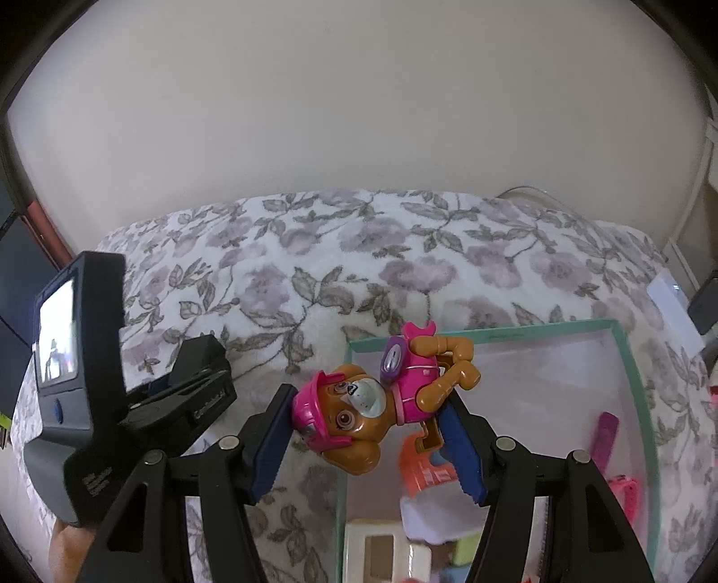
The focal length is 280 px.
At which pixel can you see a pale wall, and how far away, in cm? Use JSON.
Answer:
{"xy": [359, 112], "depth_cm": 29.3}

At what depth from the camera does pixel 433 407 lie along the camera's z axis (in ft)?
0.32

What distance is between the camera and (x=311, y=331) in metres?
0.23

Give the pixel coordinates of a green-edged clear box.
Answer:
[637, 381]

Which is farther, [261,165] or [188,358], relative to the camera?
[261,165]

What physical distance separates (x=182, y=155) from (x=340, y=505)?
1.889 feet

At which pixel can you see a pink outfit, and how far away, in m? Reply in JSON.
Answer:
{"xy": [413, 389], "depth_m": 0.104}

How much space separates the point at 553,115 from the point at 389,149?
0.24 m

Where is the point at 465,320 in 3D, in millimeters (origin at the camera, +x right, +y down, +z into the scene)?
(83, 3, 217)

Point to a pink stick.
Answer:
(606, 440)

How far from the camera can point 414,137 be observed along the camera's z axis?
1.006 ft

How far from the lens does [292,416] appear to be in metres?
0.10

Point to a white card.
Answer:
[669, 300]

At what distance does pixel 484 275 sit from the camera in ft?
0.80

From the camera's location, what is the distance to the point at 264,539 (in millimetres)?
136

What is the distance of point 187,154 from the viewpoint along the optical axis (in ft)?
1.20

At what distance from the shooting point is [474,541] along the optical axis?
0.362 feet

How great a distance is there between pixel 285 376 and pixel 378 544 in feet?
0.47

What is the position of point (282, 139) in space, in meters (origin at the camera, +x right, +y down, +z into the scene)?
(-0.121, -0.263, 0.337)

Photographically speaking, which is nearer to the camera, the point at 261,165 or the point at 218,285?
the point at 218,285

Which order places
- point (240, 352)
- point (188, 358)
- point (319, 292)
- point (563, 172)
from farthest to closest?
point (563, 172)
point (319, 292)
point (240, 352)
point (188, 358)
